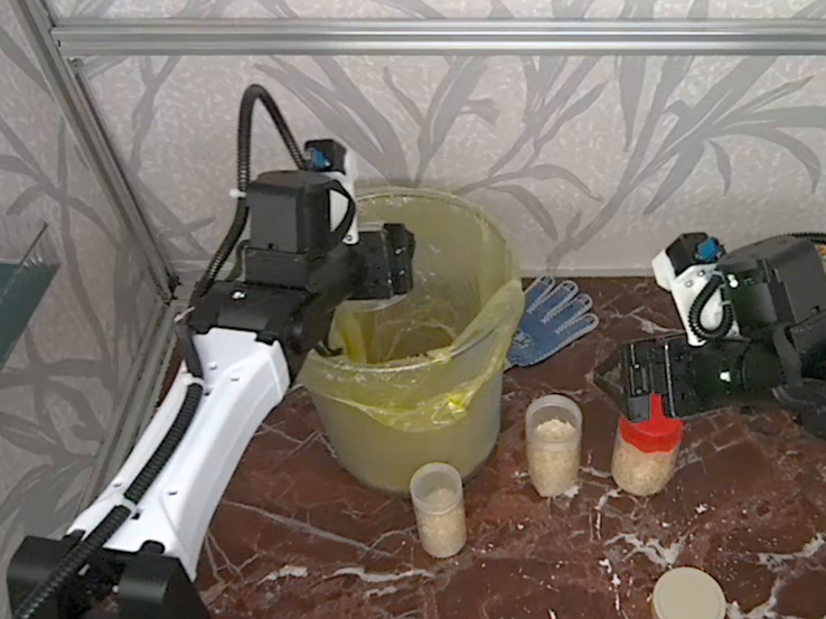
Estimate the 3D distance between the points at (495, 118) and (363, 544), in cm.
56.1
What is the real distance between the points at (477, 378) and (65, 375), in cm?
55.7
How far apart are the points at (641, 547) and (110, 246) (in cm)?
82.1
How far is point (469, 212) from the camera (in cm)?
91.0
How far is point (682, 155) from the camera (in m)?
1.121
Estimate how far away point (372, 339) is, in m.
1.047
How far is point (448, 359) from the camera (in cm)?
77.0
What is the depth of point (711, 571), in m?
0.930
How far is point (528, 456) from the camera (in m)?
0.972
